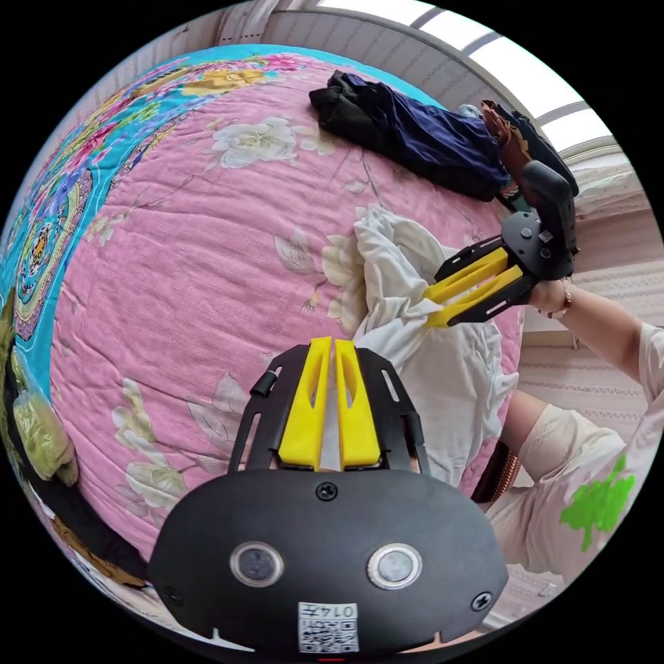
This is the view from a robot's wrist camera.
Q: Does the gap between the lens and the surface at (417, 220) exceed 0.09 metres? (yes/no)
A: yes
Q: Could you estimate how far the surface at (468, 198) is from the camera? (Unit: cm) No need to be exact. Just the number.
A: 24
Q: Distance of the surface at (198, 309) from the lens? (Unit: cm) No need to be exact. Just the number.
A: 12
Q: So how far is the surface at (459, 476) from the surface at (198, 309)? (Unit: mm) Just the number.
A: 380
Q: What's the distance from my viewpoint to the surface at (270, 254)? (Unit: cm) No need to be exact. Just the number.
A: 14
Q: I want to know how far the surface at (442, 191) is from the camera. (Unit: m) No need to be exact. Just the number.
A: 0.22
